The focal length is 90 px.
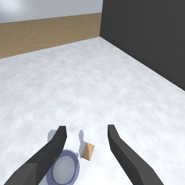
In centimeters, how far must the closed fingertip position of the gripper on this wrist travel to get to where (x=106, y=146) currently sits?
27.8

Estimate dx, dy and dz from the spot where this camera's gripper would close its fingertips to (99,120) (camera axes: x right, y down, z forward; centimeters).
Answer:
(4.4, 7.0, 28.8)

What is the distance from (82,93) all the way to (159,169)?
452mm

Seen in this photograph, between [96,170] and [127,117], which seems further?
[127,117]

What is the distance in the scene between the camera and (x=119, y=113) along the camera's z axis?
0.472m

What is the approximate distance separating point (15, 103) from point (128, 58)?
2.742 feet

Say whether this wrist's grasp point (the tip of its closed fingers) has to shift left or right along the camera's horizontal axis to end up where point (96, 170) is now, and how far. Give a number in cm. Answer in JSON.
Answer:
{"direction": "right", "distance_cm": 2.3}

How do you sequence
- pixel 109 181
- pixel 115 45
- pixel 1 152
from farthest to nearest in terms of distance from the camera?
pixel 115 45
pixel 1 152
pixel 109 181

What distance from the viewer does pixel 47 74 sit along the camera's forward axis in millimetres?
619

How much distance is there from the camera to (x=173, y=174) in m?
0.335

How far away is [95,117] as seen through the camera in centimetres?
45.1

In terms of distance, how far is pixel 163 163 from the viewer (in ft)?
1.154

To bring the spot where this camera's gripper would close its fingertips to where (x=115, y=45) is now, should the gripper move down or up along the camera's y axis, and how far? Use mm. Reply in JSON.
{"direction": "up", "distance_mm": 516}

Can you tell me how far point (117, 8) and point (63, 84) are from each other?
2.412ft

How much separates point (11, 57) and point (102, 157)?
907 mm

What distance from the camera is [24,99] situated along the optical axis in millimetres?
492

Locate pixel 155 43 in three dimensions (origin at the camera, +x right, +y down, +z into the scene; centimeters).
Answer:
(41.8, -31.8, 61.7)

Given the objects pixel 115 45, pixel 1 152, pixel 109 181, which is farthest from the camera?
pixel 115 45

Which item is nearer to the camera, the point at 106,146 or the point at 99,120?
the point at 106,146

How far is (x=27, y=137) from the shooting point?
383 mm

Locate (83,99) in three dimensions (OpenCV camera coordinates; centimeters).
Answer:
(-5.1, 3.7, 51.2)

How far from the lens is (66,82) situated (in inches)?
22.90

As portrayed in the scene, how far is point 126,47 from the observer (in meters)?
0.818

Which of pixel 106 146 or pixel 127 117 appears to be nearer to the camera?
pixel 106 146

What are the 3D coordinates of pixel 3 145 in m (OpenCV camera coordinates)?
(-0.341, 0.204, 0.361)

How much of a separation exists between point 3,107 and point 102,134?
0.492 metres

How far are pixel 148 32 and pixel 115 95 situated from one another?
489 mm
